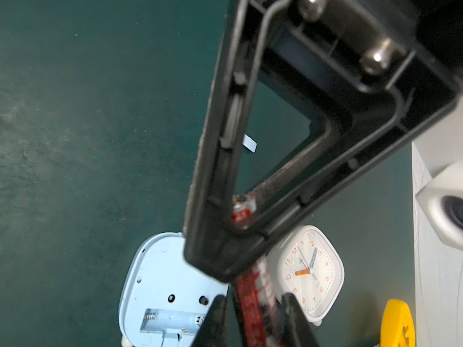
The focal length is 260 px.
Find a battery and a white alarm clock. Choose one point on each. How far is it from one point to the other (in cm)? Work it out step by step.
Battery: at (263, 328), depth ~ 7.8 cm
White alarm clock: at (306, 265), depth ~ 33.7 cm
Difference across the image ~ 10.6 cm
Depth difference = 33.7 - 7.8 = 25.9 cm
Straight-line distance = sqrt(difference across the image**2 + depth difference**2) = sqrt(10.6**2 + 25.9**2) = 28.0 cm
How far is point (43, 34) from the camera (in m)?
0.248
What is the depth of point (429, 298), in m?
0.516
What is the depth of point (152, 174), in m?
0.283
